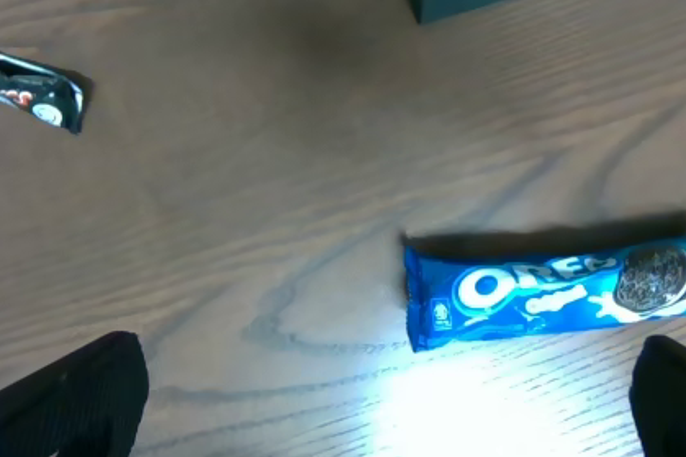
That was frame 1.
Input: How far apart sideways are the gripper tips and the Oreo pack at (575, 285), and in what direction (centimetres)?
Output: right: 9.9
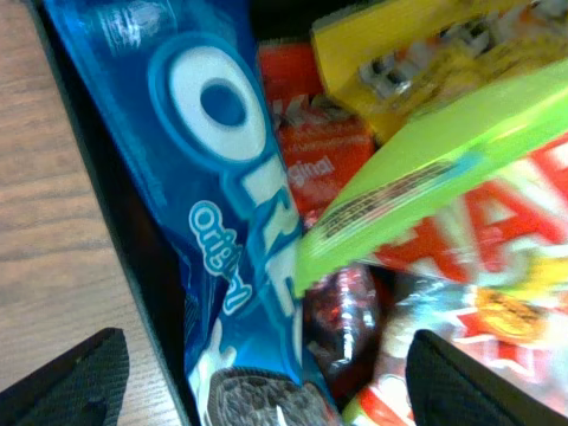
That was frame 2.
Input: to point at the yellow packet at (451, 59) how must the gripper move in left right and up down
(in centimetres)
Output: right: 7.1, up: 6.1
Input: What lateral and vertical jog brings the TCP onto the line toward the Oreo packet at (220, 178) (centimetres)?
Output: left: 1.0, up: 3.8
